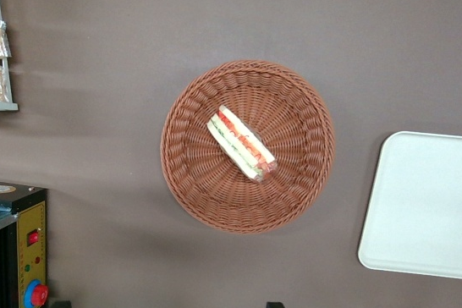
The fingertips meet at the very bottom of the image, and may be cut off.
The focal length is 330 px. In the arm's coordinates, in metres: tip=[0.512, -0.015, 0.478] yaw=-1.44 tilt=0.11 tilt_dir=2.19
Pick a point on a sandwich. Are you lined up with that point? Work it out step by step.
Sandwich: at (242, 143)
Going straight down, the gripper lands at: (211, 176)
Gap right in the image ≈ 0.052 m
Gap up in the image ≈ 0.063 m
Image right, in the arm's axes = (cos(yaw), sin(yaw)) = (cos(-1.44), sin(-1.44)) = (0.130, -0.991)
Image up, in the arm's axes = (-sin(yaw), cos(yaw)) = (0.991, 0.130)
Move = gap right × image right + gap up × image up = 0.052 × (0.130, -0.991) + 0.063 × (0.991, 0.130) = (0.069, -0.043) m
Goal = tip + move = (0.512, -0.015) + (0.069, -0.043) = (0.581, -0.058) m
Length of the move = √(0.069² + (-0.043)²) = 0.081 m
Lined up (within 0.02 m)? 0.081 ≥ 0.02, so no
